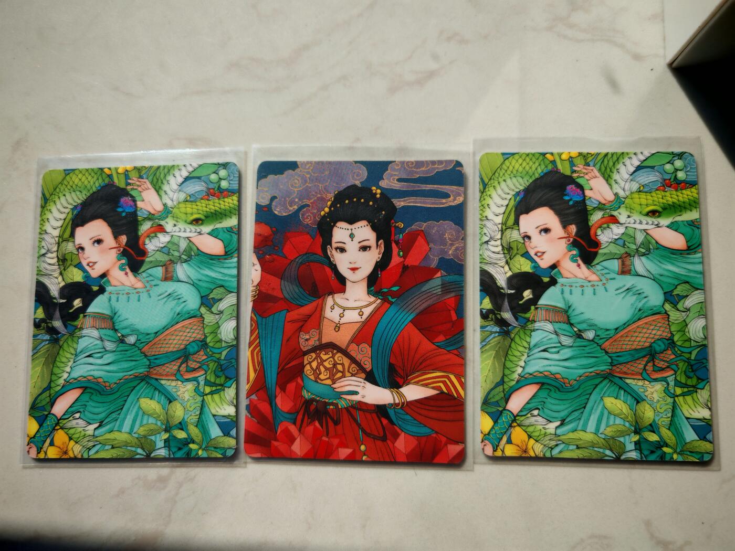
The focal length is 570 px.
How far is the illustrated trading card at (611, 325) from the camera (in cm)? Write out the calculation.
Edges: (595, 152), (595, 458)
Actual size: about 8.8 cm
Apparent size = 458 - 152 = 306 px
Distance = focal length * actual size / apparent size = 570 * 8.8 / 306 = 16.4 cm
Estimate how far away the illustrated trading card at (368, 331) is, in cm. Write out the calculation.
Edges: (355, 161), (355, 460)
Actual size: about 8.8 cm
Apparent size = 460 - 161 = 299 px
Distance = focal length * actual size / apparent size = 570 * 8.8 / 299 = 16.8 cm
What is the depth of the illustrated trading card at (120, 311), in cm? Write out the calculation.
Edges: (133, 165), (133, 459)
Actual size: about 8.9 cm
Apparent size = 459 - 165 = 294 px
Distance = focal length * actual size / apparent size = 570 * 8.9 / 294 = 17.3 cm
